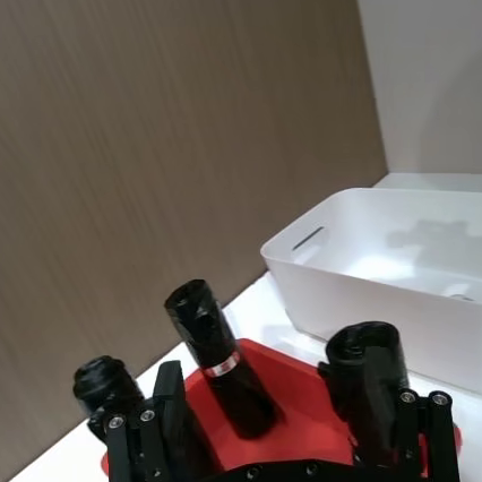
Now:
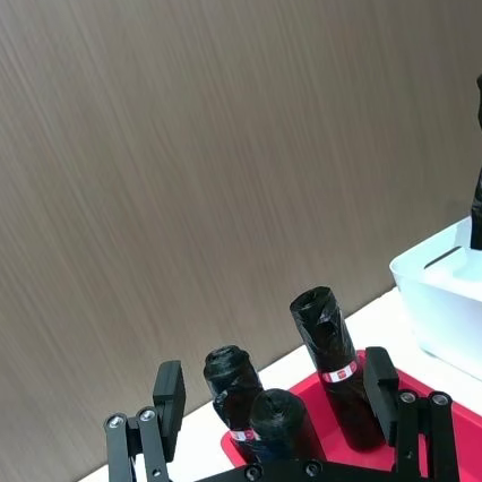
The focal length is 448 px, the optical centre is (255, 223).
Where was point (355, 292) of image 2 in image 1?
[229, 281]
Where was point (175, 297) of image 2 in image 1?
[32, 311]
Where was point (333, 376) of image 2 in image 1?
[216, 370]
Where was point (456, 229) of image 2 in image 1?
[318, 210]
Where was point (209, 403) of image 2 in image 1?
[84, 423]
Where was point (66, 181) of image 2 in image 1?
out of view
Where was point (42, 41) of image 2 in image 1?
out of view
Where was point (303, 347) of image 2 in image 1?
[182, 345]
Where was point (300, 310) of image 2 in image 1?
[176, 307]
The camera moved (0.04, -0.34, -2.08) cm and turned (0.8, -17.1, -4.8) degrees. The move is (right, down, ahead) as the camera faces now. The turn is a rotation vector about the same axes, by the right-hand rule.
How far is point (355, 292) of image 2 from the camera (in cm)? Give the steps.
In image 1: (229, 281)
Lens distortion: small
Without the rotation = (229, 281) rotated by (-0.8, 17.1, 4.8) degrees = (360, 292)
Shift in x = 360 - 355 = 5 px, too small to triangulate
Estimated depth ≈ 67.3 cm
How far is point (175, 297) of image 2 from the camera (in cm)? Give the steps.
In image 1: (32, 311)
Lens distortion: small
Without the rotation = (32, 311) rotated by (-0.8, 17.1, 4.8) degrees = (175, 297)
Shift in x = 175 - 175 = 0 px, too small to triangulate
Estimated depth ≈ 54.5 cm
